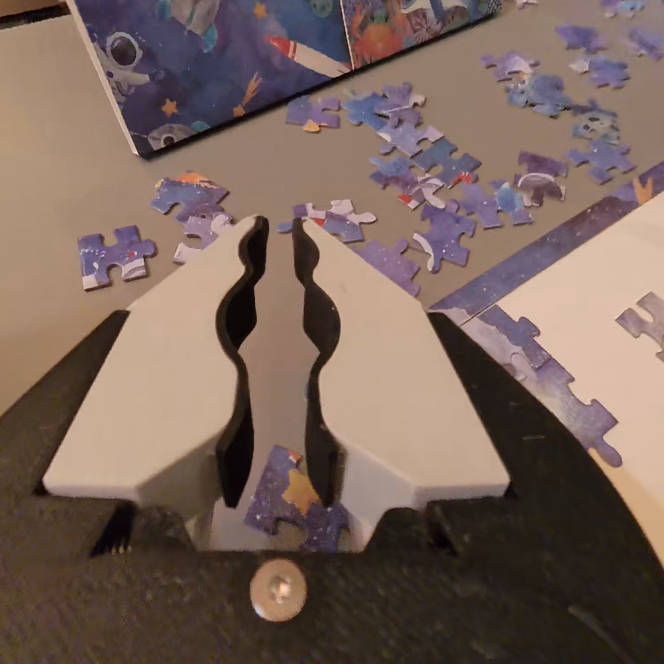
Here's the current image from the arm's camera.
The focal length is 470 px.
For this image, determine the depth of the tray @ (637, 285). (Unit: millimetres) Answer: 236
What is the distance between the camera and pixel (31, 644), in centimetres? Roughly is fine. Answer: 5
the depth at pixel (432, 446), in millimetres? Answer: 74
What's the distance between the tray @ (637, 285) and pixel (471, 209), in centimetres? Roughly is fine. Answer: 8
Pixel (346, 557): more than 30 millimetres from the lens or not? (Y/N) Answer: Y.
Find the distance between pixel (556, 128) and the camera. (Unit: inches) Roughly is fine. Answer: 11
